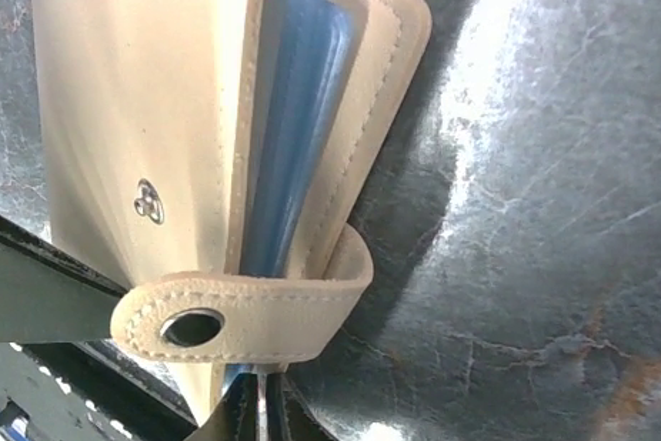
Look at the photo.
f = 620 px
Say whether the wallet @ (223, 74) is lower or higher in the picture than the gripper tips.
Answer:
higher
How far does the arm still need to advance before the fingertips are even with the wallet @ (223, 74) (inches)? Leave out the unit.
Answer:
0.6
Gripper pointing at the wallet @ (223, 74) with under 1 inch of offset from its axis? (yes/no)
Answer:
no
